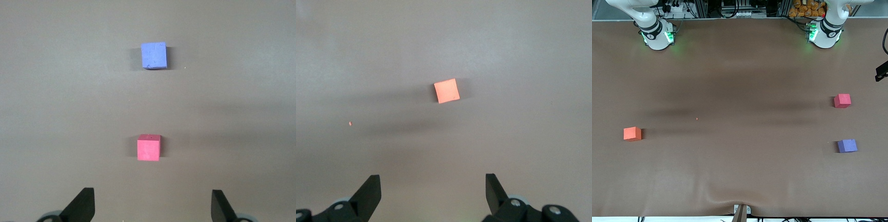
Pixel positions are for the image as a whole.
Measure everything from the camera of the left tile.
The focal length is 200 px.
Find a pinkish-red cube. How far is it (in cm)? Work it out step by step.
Position in the image: (148, 147)
Opposite edges: (148, 134), (148, 161)
Span in the image = 161 - 134 = 27 px
Physical span ≈ 7.7 cm
Distance = focal length * physical span / span in the image = 200 * 7.7 / 27 = 57.0 cm
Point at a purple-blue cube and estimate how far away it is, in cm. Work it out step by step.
Position in the image: (154, 54)
Opposite edges: (153, 42), (154, 68)
Span in the image = sqrt((154 - 153)^2 + (68 - 42)^2) = 26 px
Physical span ≈ 6.4 cm
Distance = focal length * physical span / span in the image = 200 * 6.4 / 26 = 49.2 cm
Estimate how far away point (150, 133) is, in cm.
60.0
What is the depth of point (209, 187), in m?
0.63
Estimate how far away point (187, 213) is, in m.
0.65
